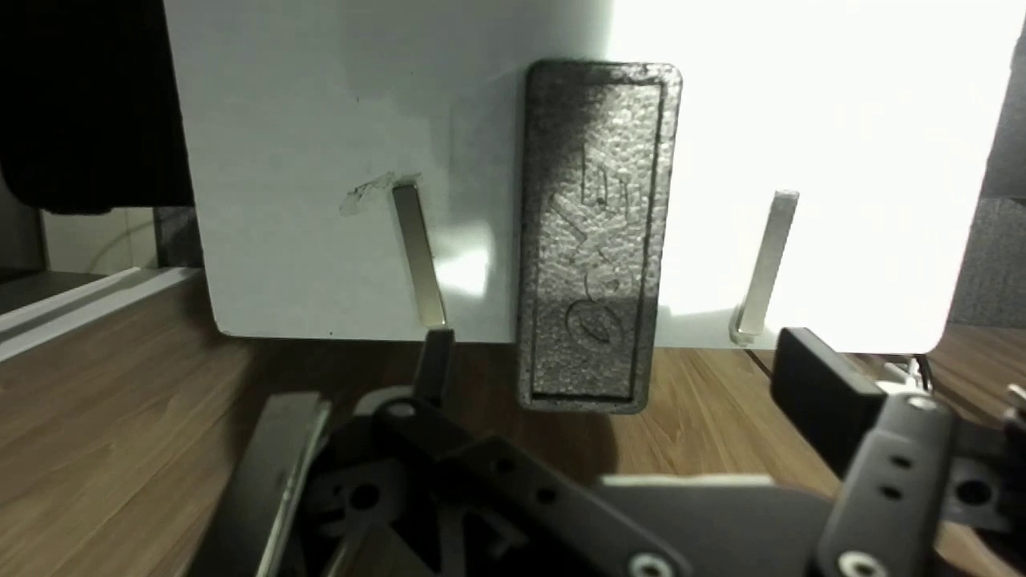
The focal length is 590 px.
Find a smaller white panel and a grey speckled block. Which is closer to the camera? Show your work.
Smaller white panel: pixel (280, 264), depth ≈ 24.8 cm
Grey speckled block: pixel (594, 233), depth ≈ 18.9 cm
Compare the depths: 18.9 < 24.8
Closer to the camera: grey speckled block
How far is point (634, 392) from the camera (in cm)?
20.0
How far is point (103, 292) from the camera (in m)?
0.931
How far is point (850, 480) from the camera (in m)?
0.089
